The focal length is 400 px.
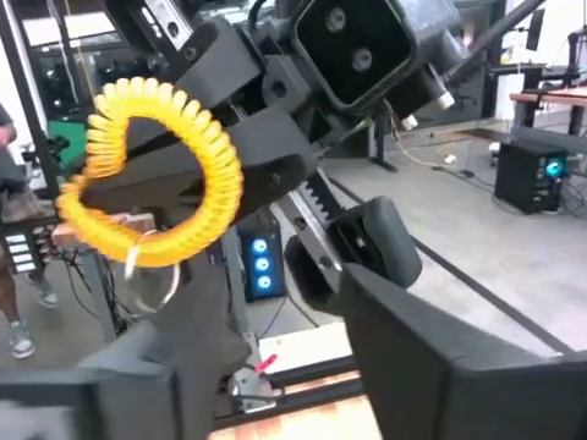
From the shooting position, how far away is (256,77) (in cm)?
15.0

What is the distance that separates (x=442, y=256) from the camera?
112.27 inches

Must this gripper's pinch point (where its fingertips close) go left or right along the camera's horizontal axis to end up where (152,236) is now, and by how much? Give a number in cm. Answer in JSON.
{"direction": "left", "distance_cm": 3.9}

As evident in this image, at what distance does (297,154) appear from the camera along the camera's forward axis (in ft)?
0.48

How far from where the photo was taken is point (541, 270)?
2.61 m

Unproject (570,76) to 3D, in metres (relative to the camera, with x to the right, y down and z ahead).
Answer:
(2.251, -1.176, 3.481)

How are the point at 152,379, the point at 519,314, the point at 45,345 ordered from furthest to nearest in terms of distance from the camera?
1. the point at 519,314
2. the point at 45,345
3. the point at 152,379

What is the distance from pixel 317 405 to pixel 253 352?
147mm

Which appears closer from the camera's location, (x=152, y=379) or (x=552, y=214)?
(x=152, y=379)

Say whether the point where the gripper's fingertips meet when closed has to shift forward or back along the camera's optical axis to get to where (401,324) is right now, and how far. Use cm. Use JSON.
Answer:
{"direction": "back", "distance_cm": 3.4}

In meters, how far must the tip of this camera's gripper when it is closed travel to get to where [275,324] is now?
2.12

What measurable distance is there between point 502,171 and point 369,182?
49.23 inches

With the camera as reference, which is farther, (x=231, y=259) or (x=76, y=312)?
(x=76, y=312)

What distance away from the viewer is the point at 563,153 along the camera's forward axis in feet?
10.59

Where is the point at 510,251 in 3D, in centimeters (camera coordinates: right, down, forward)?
(146.1, 21.1, 285.5)

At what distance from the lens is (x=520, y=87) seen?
386.0cm

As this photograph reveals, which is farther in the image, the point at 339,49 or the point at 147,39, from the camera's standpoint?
the point at 147,39

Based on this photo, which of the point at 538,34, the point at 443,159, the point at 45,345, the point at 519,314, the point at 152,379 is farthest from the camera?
the point at 443,159

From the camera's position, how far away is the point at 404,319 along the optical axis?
7.6 cm

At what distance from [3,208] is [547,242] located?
3248 mm

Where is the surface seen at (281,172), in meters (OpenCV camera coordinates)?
(-0.005, -0.018, 0.150)

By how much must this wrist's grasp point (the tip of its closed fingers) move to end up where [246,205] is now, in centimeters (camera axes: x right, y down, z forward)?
(-1.8, -2.4, 4.6)

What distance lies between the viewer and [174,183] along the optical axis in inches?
4.70

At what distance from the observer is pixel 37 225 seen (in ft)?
4.90

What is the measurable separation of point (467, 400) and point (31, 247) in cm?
180.1

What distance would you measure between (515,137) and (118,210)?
13.542 feet

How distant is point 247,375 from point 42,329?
206.3 cm
